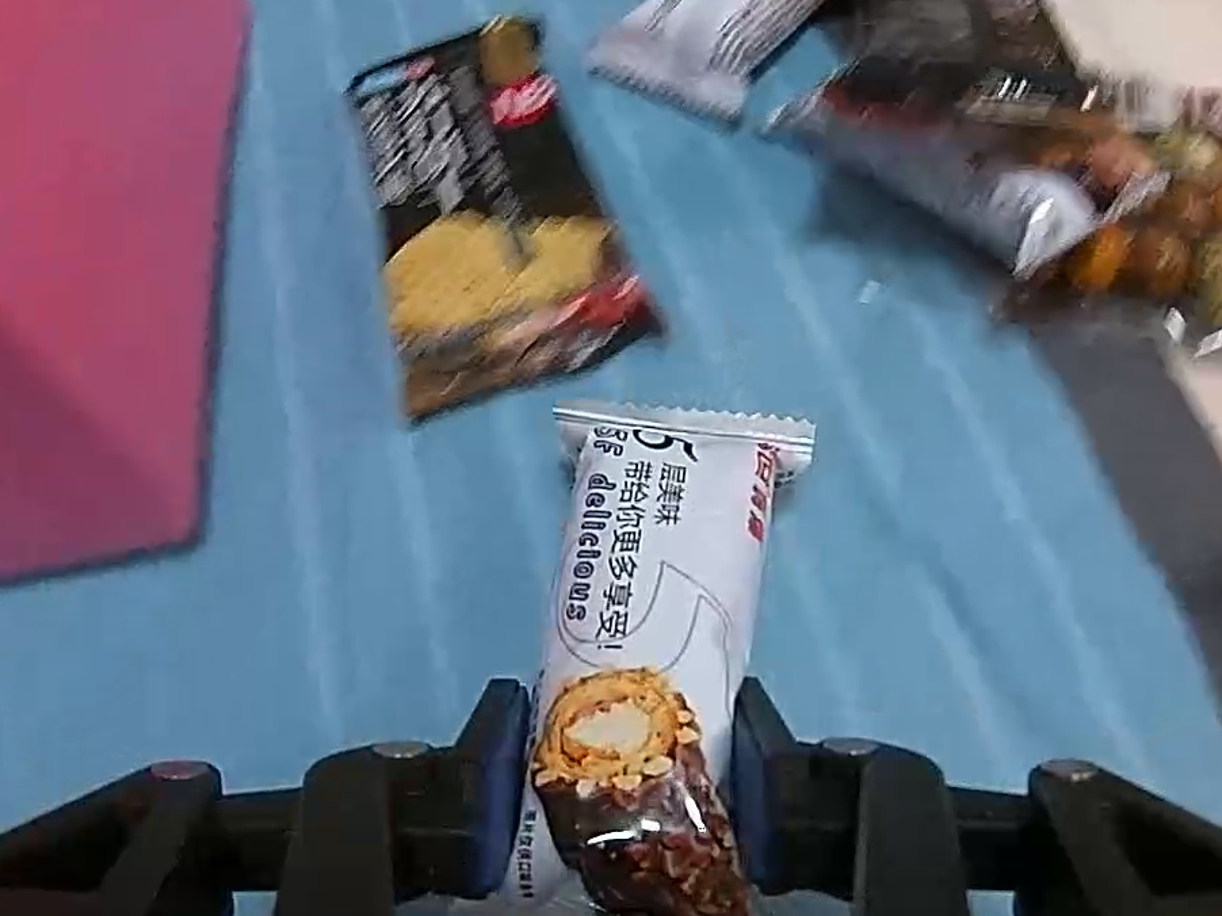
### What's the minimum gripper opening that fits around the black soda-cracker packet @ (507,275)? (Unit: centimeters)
5.1

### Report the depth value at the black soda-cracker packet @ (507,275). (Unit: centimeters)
22.1

